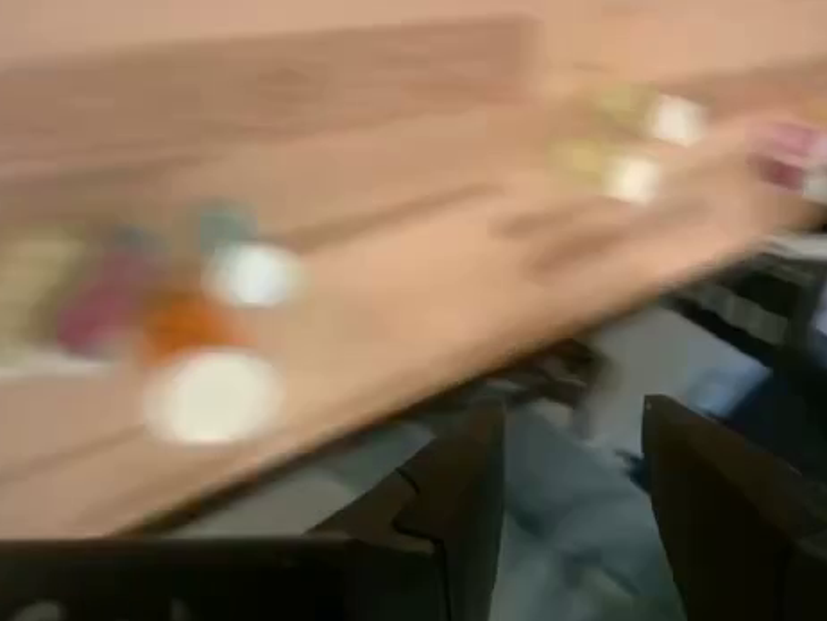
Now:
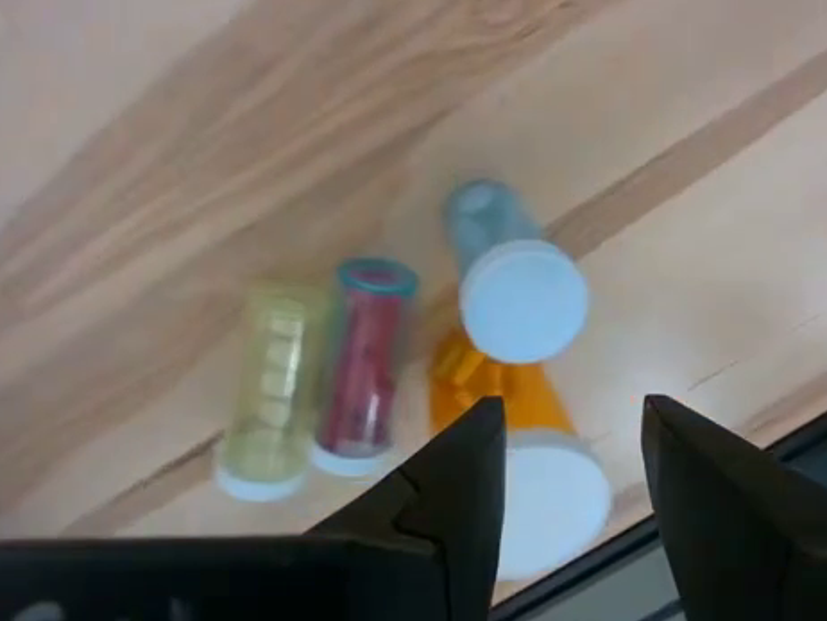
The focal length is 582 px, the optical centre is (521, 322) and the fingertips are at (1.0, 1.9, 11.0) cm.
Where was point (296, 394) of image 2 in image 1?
[32, 308]
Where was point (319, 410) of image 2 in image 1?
[49, 324]
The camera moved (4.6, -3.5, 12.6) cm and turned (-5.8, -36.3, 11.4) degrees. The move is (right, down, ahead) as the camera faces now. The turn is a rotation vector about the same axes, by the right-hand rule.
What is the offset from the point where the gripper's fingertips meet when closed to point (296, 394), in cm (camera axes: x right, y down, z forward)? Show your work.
Match in image 1: (32, 308)
Lens distortion: small
Corrected for the turn = (32, 308) rotated by (5.8, 36.3, -11.4) degrees = (481, 300)
Parallax in x = 481 - 296 = 185 px
Pixels from centre = 481 - 521 = -40 px
Depth = (focal length * move right - pixels from centre * move ahead) / parallax = (582 * 4.6 - (-40) * 12.6) / 185 = (2677.2 - (-504)) / 185 = 3181.2 / 185 = 17.2 cm
Right of the camera = (x - centre x) * depth / focal length = (296 - 521) * 17.2 / 582 = -6.6 cm
Down from the camera = (y - centre y) * depth / focal length = (394 - 322) * 17.2 / 582 = 2.1 cm
Offset = (right, down, depth) - fingertips = (-6.6, 2.1, 17.2) - (1.0, 1.9, 11.0) = (-7.6, 0.2, 6.2) cm
Between the fingers? no
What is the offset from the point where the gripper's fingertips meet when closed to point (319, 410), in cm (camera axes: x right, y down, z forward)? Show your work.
Match in image 1: (49, 324)
Lens distortion: small
Corrected for the turn = (49, 324) rotated by (5.8, 36.3, -11.4) degrees = (493, 310)
Parallax in x = 493 - 319 = 174 px
Pixels from centre = 493 - 521 = -28 px
Depth = (focal length * move right - pixels from centre * move ahead) / parallax = (582 * 4.6 - (-28) * 12.6) / 174 = (2677.2 - (-352.8)) / 174 = 3030 / 174 = 17.4 cm
Right of the camera = (x - centre x) * depth / focal length = (319 - 521) * 17.4 / 582 = -6.0 cm
Down from the camera = (y - centre y) * depth / focal length = (410 - 322) * 17.4 / 582 = 2.6 cm
Offset = (right, down, depth) - fingertips = (-6.0, 2.6, 17.4) - (1.0, 1.9, 11.0) = (-7.0, 0.7, 6.4) cm
Between the fingers? no
